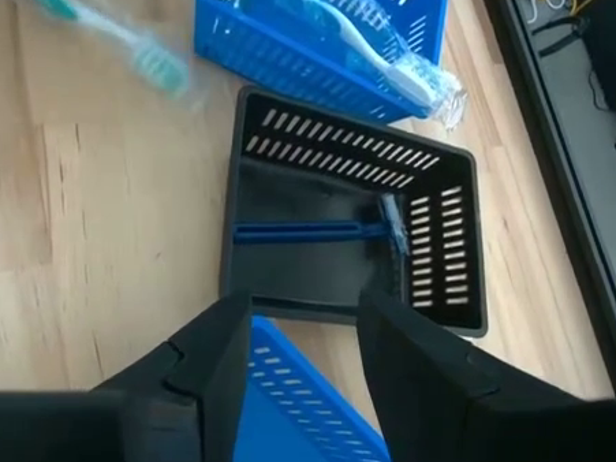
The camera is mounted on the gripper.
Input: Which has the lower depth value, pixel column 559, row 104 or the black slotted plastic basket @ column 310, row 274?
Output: the black slotted plastic basket @ column 310, row 274
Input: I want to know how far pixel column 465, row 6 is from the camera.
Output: 40.7 centimetres
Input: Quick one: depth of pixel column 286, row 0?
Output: 27.3 centimetres
